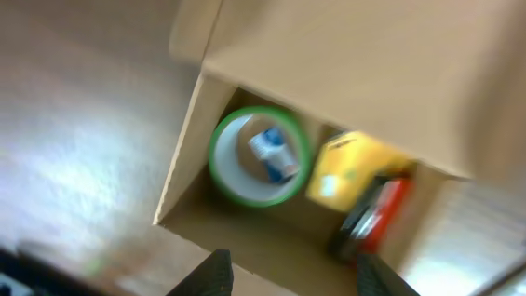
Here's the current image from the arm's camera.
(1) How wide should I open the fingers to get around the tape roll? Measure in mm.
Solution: Around 94 millimeters
